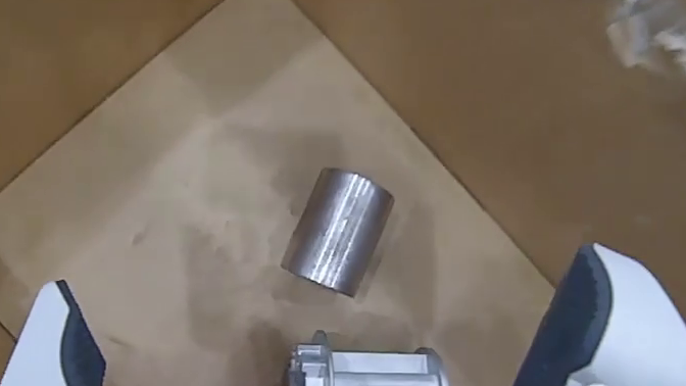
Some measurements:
Query: Actual length of the smooth steel sleeve, please. Roughly is fine. Write numbers in words.
Result: Five centimetres.
Query: Estimate how far from the lens the smooth steel sleeve is. Roughly is fine. Write numbers in words.
Result: Twenty-two centimetres.
Query: will need to grip the smooth steel sleeve, how wide is it
Roughly is fine. Write numbers in words.
Result: Four centimetres.
